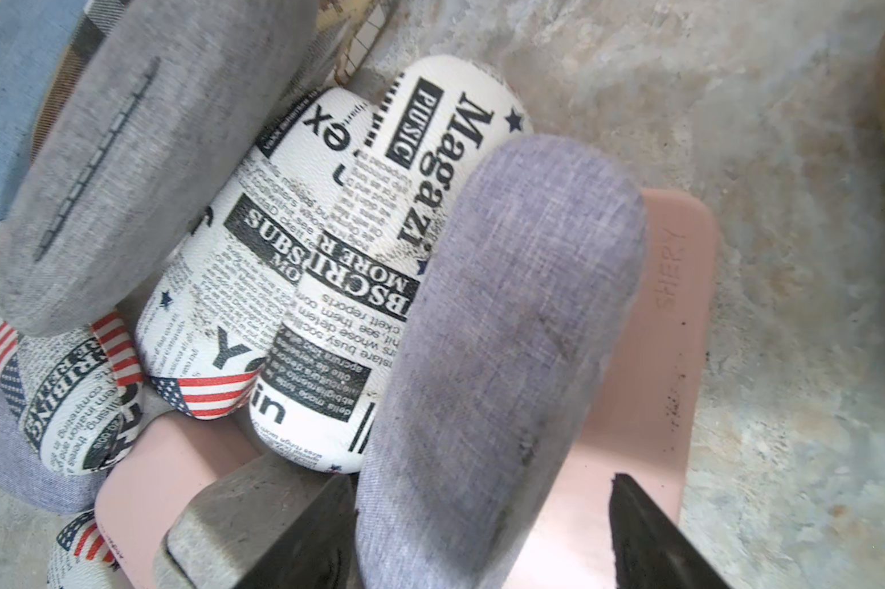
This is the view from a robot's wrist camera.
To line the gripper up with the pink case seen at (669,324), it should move 6.1 cm to the right and 2.0 cm up.
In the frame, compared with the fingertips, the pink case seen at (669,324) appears higher.
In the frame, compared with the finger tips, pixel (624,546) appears lower.
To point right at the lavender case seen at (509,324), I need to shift 0.8 cm to the right and 3.3 cm up.
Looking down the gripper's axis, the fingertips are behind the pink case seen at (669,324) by 4.0 cm.
